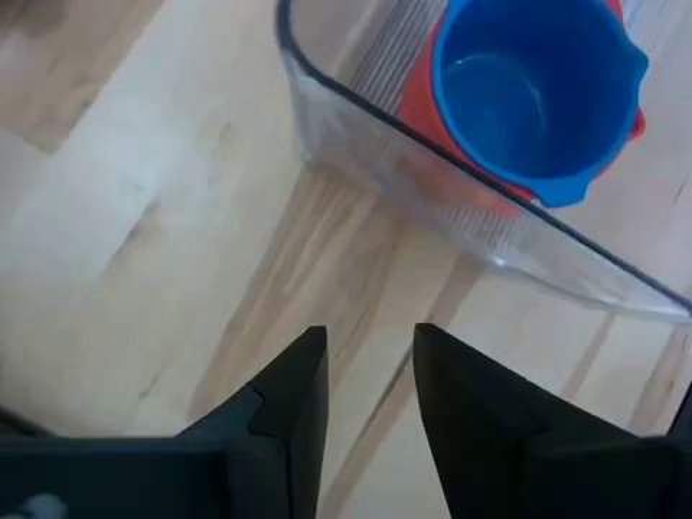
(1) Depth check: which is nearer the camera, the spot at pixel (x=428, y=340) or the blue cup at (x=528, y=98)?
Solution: The spot at pixel (x=428, y=340)
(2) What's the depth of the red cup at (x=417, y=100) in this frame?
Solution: 19.2 cm
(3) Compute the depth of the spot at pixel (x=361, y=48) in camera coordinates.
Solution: 22.4 cm
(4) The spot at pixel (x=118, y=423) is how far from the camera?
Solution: 19.2 cm
